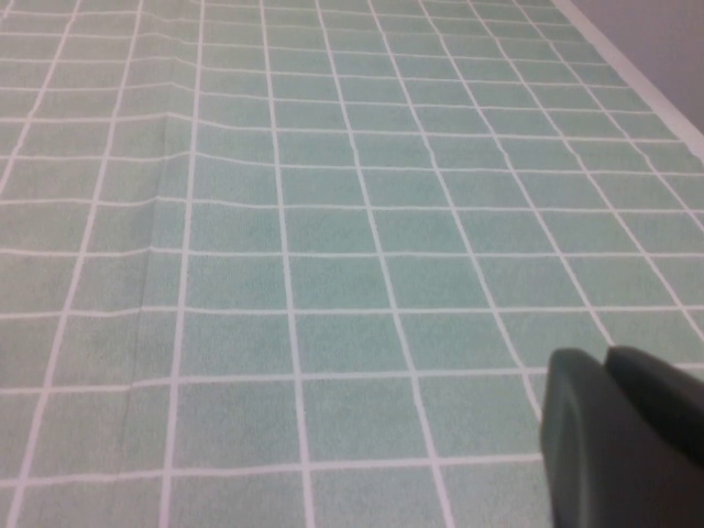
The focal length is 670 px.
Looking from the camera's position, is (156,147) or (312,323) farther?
(156,147)

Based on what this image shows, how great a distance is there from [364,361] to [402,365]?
1.7 cm

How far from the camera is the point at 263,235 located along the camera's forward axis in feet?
1.144

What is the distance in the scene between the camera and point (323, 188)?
1.268 ft

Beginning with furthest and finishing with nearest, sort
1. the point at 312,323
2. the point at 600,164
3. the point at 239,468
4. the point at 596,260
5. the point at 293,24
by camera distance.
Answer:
the point at 293,24 > the point at 600,164 > the point at 596,260 > the point at 312,323 > the point at 239,468

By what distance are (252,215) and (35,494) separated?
17.8cm

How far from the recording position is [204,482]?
0.241 metres

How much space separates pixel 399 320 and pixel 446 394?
1.79 inches

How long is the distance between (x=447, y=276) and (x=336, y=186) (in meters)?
0.093

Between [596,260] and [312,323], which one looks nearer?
[312,323]

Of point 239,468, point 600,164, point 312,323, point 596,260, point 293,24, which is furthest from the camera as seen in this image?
point 293,24

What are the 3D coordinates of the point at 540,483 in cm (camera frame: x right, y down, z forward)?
(7.3, 7.8, 25.6)

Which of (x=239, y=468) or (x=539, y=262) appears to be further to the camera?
(x=539, y=262)

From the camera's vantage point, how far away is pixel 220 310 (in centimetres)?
30.6

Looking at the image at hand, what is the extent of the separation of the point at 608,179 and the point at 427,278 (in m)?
0.167

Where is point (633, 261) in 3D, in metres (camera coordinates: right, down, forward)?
(0.155, -0.009, 0.367)

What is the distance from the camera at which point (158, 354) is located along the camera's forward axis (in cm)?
28.2

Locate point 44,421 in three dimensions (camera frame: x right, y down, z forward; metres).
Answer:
(-0.114, 0.054, 0.252)

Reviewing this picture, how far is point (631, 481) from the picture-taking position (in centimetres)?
8.0

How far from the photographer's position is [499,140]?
0.451 m

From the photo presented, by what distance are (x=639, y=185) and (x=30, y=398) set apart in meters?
0.365

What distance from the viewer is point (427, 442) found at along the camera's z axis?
0.264 meters

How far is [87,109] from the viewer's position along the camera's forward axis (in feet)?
1.392
